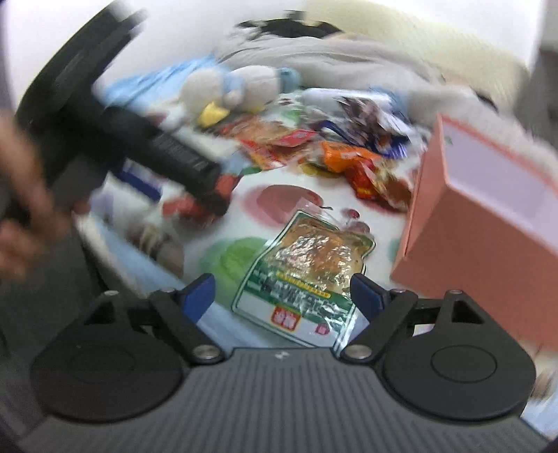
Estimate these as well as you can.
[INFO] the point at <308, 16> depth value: 159.4 centimetres
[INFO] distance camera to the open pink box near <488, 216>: 16.2 centimetres
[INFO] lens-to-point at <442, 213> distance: 18.8 centimetres
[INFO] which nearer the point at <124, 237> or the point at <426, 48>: The point at <124, 237>
